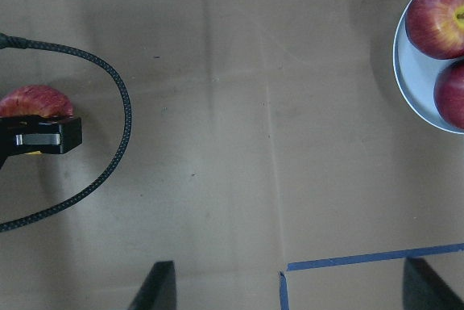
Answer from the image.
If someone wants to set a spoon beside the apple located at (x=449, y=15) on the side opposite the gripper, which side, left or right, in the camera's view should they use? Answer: right
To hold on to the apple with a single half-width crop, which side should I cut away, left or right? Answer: left
